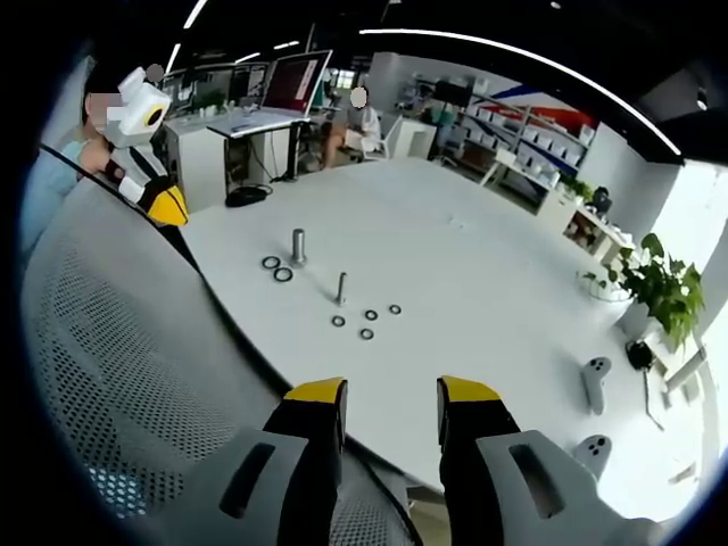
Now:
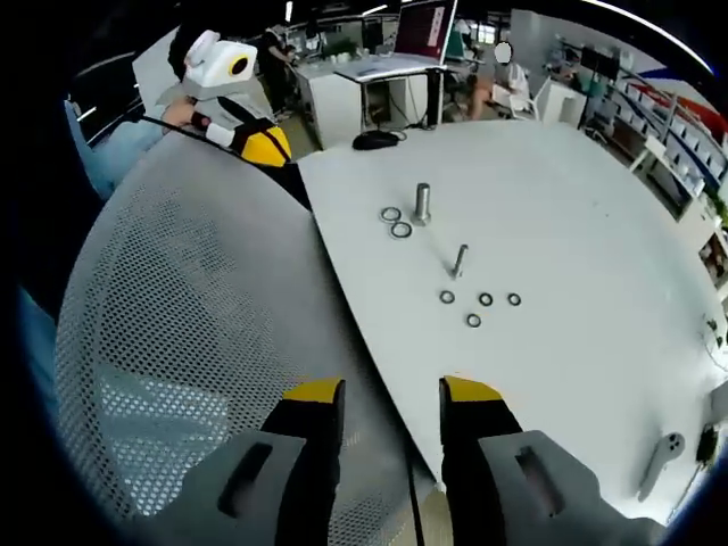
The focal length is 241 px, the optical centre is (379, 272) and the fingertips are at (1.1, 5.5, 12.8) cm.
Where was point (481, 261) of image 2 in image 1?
[359, 285]
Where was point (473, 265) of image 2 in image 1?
[353, 291]
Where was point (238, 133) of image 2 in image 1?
[147, 190]
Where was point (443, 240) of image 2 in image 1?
[321, 276]
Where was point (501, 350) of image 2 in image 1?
[398, 352]
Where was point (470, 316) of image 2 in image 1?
[363, 331]
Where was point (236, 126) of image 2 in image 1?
[146, 182]
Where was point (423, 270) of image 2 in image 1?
[310, 304]
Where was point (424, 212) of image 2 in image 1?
[301, 255]
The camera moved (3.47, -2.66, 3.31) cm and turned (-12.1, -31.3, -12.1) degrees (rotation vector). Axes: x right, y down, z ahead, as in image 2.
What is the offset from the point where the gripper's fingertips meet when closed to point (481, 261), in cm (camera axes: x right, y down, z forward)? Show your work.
Same point in image 1: (359, 285)
Lens distortion: too large to triangulate
Estimated depth ≈ 32.0 cm
Right of the camera ≈ 14.4 cm
Down from the camera ≈ -1.7 cm
Offset = (right, down, depth) - fingertips = (14.4, -1.7, 32.0) - (1.1, 5.5, 12.8) = (13.3, -7.2, 19.2) cm
Would closing now pinch that exact spot? no
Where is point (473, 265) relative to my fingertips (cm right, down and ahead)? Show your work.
Same point in image 1: (353, 291)
Lens distortion: too large to triangulate
Estimated depth ≈ 31.7 cm
Right of the camera ≈ 13.0 cm
Down from the camera ≈ -1.0 cm
Offset = (right, down, depth) - fingertips = (13.0, -1.0, 31.7) - (1.1, 5.5, 12.8) = (11.9, -6.5, 18.9) cm
Would closing now pinch that exact spot? no
